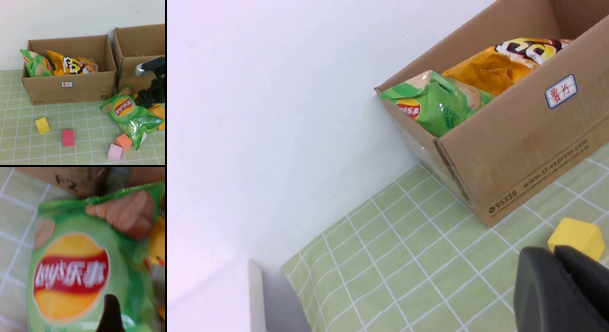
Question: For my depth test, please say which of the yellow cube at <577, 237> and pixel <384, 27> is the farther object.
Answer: pixel <384, 27>

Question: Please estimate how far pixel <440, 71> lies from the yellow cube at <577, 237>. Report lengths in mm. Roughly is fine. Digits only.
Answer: 317

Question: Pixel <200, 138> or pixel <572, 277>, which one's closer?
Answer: pixel <572, 277>

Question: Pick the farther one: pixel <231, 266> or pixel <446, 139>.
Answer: pixel <231, 266>

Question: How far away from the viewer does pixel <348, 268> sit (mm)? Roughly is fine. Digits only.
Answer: 599

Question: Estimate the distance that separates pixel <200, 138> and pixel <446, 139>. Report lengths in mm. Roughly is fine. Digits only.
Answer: 342

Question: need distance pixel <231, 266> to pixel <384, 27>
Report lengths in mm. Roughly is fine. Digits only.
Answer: 443

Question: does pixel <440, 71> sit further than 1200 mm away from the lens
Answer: No.

